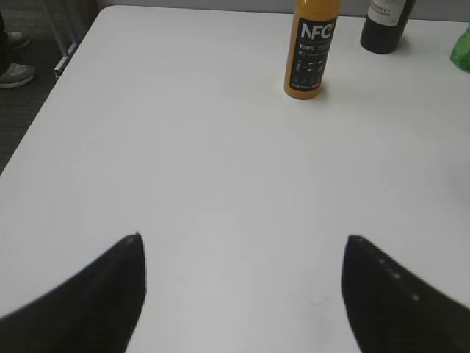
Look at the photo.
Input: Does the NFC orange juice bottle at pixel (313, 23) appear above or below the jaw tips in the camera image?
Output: Above.
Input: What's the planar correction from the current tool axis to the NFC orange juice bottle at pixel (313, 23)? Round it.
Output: 9 centimetres right, 8 centimetres up.
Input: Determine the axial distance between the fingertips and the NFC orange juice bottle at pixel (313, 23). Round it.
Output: 36 centimetres.
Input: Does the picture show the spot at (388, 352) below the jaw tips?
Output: Yes.
